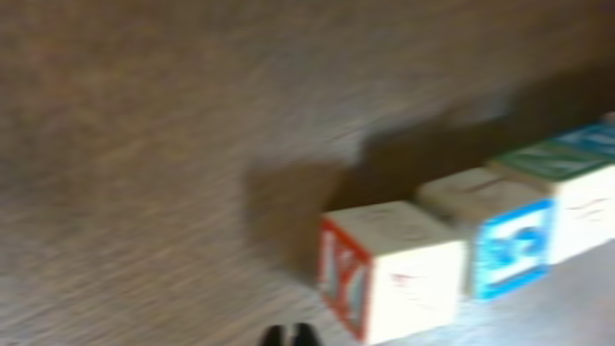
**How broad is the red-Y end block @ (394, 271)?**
0.047 m

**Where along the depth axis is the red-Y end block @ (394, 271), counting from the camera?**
0.127 m

